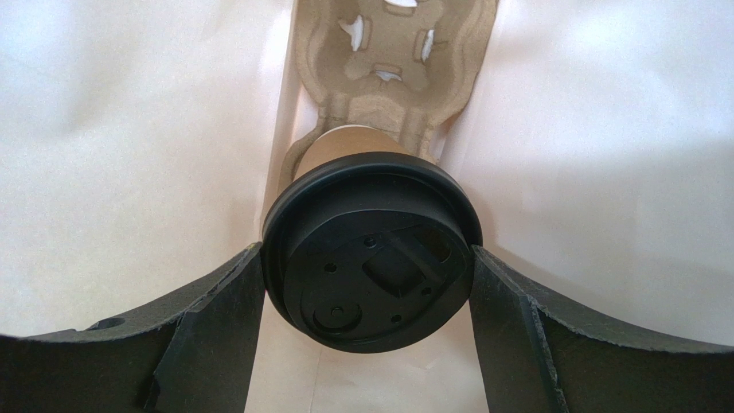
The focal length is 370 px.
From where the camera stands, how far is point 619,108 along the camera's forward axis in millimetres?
201

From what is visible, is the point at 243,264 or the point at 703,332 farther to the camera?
the point at 703,332

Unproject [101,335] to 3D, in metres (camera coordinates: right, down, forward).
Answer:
(-0.046, 0.021, 0.063)

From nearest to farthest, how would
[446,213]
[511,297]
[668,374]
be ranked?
[668,374]
[511,297]
[446,213]

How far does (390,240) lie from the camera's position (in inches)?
4.93

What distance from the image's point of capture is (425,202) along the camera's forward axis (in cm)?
12.6

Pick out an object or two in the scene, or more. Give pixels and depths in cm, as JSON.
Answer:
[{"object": "takeout coffee", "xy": [371, 245], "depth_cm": 12.5}]

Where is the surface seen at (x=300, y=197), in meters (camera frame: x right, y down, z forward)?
(-0.025, -0.004, 0.127)

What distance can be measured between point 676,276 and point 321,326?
0.628ft

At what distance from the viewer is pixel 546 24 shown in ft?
0.713

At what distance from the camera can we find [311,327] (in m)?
0.141

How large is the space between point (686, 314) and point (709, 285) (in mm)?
19

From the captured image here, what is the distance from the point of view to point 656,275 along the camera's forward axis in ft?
0.668

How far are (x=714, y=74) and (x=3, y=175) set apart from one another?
0.432 meters

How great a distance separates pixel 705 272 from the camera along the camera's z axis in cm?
19.0

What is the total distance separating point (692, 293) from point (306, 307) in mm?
202

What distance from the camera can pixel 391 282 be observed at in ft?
0.446

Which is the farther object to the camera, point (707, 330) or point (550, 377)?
point (707, 330)
